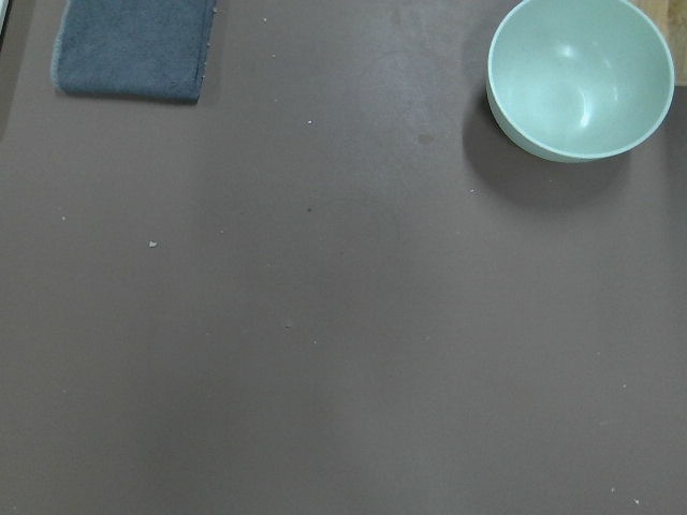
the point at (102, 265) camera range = 39.6 centimetres
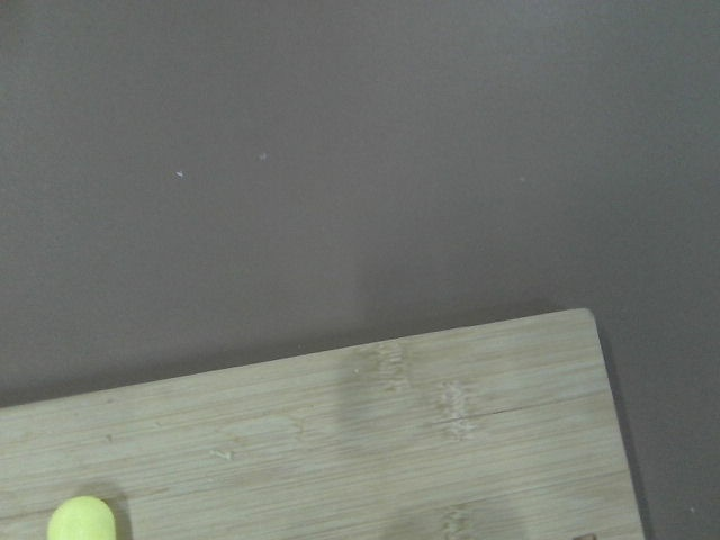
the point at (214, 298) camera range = 21.7 centimetres
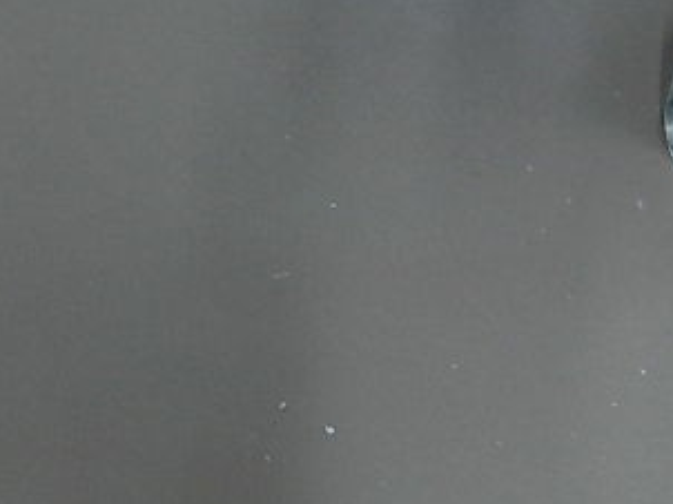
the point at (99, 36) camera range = 39.6 centimetres
